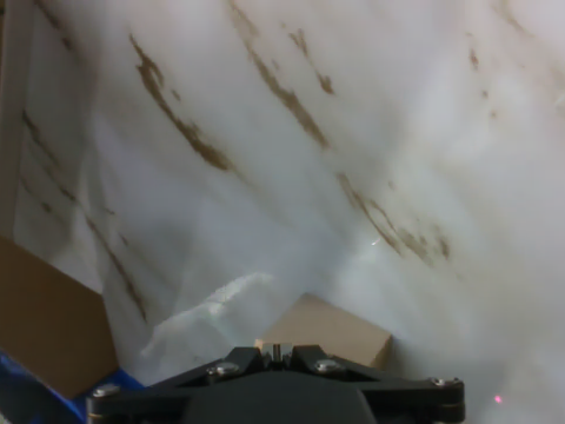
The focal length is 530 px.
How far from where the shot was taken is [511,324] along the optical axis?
0.271 meters

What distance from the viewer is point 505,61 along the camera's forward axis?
0.785 feet

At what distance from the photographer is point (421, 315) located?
29.6cm

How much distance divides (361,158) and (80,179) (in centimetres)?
23.9

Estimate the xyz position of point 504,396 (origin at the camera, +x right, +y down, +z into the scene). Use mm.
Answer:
(118, 98, 284)

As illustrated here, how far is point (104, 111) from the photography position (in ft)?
1.259

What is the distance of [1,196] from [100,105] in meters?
0.143

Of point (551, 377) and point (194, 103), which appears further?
point (194, 103)

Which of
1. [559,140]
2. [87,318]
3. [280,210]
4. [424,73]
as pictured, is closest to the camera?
[559,140]

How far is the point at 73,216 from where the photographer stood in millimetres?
436

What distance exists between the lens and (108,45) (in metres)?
0.363

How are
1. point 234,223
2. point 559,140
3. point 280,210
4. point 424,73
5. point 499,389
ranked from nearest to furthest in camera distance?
point 559,140, point 424,73, point 499,389, point 280,210, point 234,223

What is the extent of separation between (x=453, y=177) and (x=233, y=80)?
0.140m

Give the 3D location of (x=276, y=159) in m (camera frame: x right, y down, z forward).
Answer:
(-0.004, -0.031, 0.318)

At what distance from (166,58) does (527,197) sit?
229mm

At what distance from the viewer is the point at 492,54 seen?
0.792ft

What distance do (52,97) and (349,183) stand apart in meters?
0.251

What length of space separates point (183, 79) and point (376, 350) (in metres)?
0.202

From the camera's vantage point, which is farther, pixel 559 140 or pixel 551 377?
pixel 551 377

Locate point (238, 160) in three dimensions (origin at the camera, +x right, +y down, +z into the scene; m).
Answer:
(-0.028, -0.032, 0.333)

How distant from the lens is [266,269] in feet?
1.135

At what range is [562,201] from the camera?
0.243 m

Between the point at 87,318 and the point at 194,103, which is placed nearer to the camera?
the point at 194,103
